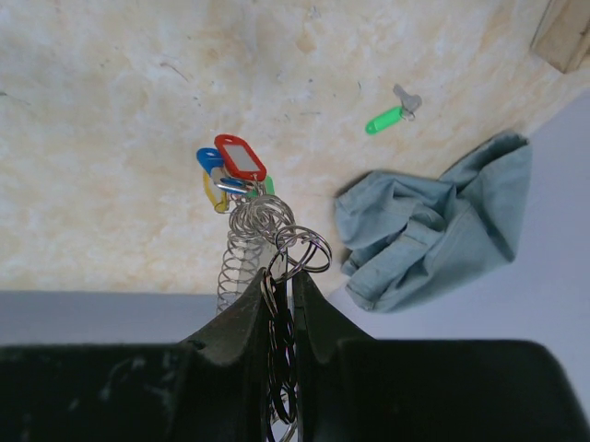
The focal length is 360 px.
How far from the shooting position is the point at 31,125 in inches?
11.46

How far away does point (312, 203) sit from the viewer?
20.04 inches

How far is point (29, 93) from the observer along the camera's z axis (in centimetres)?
27.1

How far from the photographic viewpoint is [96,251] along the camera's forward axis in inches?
17.33

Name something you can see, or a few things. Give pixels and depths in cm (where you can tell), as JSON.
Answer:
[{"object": "keyring", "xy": [296, 251]}, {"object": "green tag", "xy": [388, 117], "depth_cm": 41.7}]

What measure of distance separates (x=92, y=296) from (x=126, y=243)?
13.9 centimetres

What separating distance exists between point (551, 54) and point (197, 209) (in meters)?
0.430

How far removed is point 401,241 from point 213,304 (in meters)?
0.354

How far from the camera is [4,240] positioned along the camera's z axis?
377 mm

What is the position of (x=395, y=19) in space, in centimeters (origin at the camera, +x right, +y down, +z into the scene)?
(9.1, -18.5, 32.3)

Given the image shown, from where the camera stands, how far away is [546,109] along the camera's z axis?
0.512 meters

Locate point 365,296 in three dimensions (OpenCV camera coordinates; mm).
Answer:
(118, 120, 604)

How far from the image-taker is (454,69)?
39.4 cm

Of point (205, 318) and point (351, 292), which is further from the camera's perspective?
point (205, 318)

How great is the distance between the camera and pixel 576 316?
0.479 meters

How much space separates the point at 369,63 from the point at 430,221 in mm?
299

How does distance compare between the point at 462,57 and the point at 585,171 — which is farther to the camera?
the point at 585,171

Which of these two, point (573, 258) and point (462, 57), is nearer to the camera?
point (462, 57)
